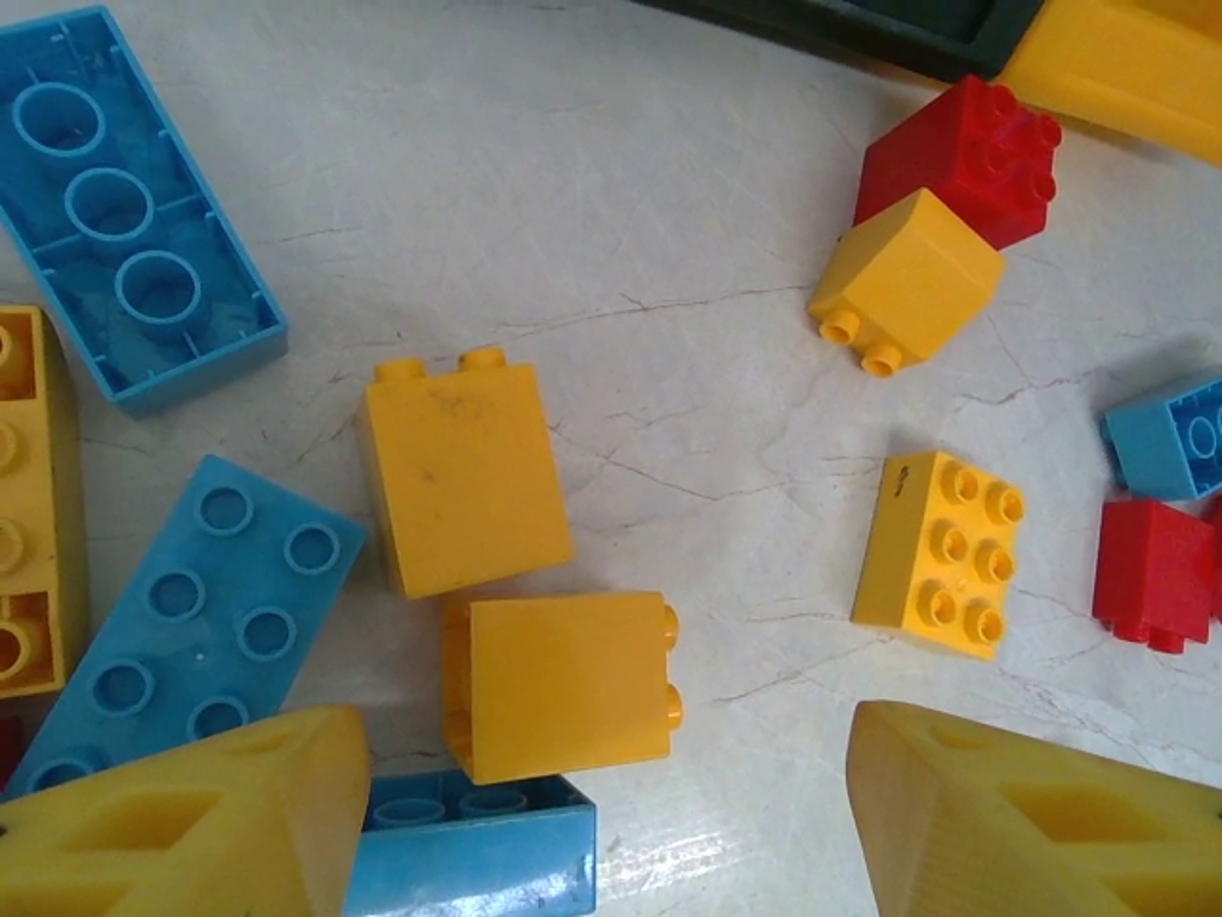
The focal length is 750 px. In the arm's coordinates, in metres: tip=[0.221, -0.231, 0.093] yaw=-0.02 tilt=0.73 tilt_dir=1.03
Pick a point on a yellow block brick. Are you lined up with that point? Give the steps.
Yellow block brick: pixel (554, 682)
Spot straight below the gripper: (503, 698)
Offset right in the picture ≈ 0.009 m
Offset up in the picture ≈ 0.002 m
Picture right, in the arm's axes = (cos(yaw), sin(yaw)) = (cos(-0.02), sin(-0.02)) = (1.000, -0.020)
Picture up, in the arm's axes = (-sin(yaw), cos(yaw)) = (0.020, 1.000)
Move = offset right * picture right + offset up * picture up = 0.009 * (1.000, -0.020) + 0.002 * (0.020, 1.000) = (0.009, 0.002) m
New position = tip + move = (0.221, -0.231) + (0.009, 0.002) = (0.230, -0.229) m
Length of the move = sqrt(0.009^2 + 0.002^2) = 0.009 m
Lined up (within 0.02 m)? 0.009 < 0.02, so yes
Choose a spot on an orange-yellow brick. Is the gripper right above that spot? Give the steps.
Orange-yellow brick: pixel (44, 577)
Spot straight below the gripper: (503, 698)
Offset right in the picture ≈ -0.073 m
Offset up in the picture ≈ 0.022 m
Picture right, in the arm's axes = (cos(yaw), sin(yaw)) = (cos(-0.02), sin(-0.02)) = (1.000, -0.020)
Picture up, in the arm's axes = (-sin(yaw), cos(yaw)) = (0.020, 1.000)
Move = offset right * picture right + offset up * picture up = -0.073 * (1.000, -0.020) + 0.022 * (0.020, 1.000) = (-0.073, 0.023) m
New position = tip + move = (0.221, -0.231) + (-0.073, 0.023) = (0.148, -0.208) m
Length of the move = sqrt((-0.073)^2 + 0.023^2) = 0.077 m
Lined up (within 0.02 m)? 0.077 >= 0.02, so no
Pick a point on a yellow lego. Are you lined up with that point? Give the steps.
Yellow lego: pixel (940, 553)
Spot straight below the gripper: (503, 698)
Offset right in the picture ≈ 0.113 m
Offset up in the picture ≈ 0.026 m
Picture right, in the arm's axes = (cos(yaw), sin(yaw)) = (cos(-0.02), sin(-0.02)) = (1.000, -0.020)
Picture up, in the arm's axes = (-sin(yaw), cos(yaw)) = (0.020, 1.000)
Move = offset right * picture right + offset up * picture up = 0.113 * (1.000, -0.020) + 0.026 * (0.020, 1.000) = (0.114, 0.024) m
New position = tip + move = (0.221, -0.231) + (0.114, 0.024) = (0.335, -0.207) m
Length of the move = sqrt(0.114^2 + 0.024^2) = 0.116 m
Lined up (within 0.02 m)? 0.116 >= 0.02, so no
